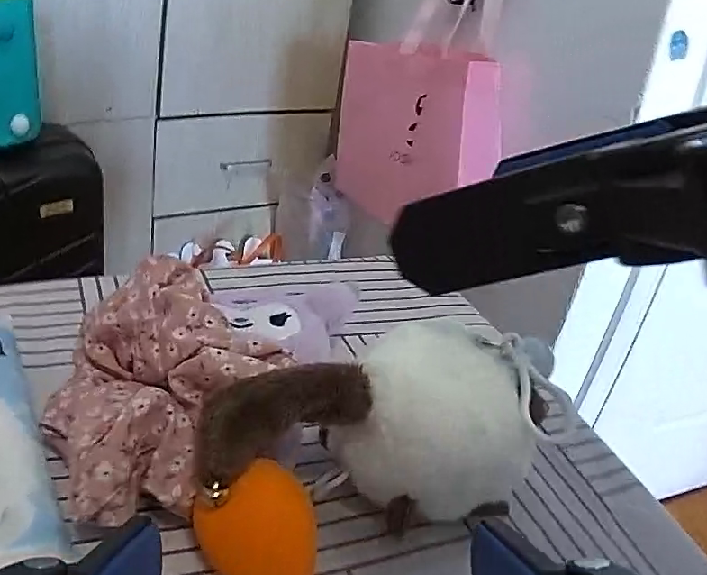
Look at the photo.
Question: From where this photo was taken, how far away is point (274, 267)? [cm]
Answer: 40.1

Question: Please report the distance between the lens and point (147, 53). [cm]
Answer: 100.7

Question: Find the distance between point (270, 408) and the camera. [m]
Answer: 0.202

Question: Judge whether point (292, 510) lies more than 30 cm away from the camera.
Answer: No

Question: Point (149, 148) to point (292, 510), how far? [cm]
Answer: 100.0

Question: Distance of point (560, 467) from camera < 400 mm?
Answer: Yes

